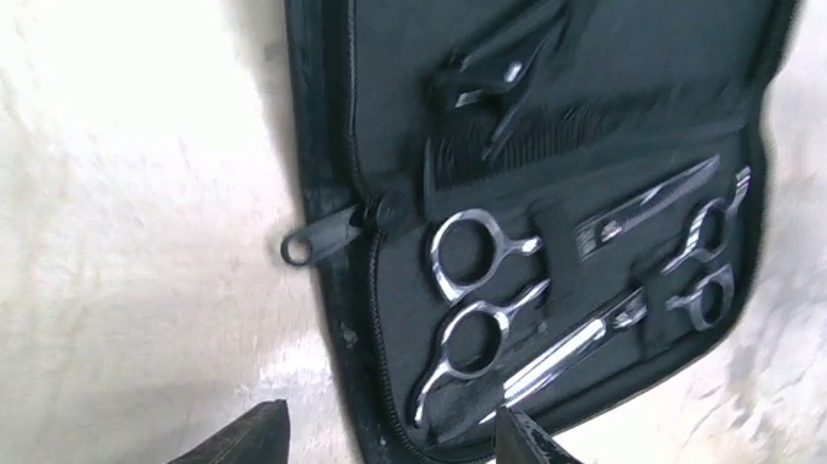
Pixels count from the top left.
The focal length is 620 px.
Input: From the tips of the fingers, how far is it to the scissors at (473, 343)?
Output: 6.3 cm
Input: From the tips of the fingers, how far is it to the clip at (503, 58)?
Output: 11.1 cm
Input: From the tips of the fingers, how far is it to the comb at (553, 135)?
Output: 11.0 cm
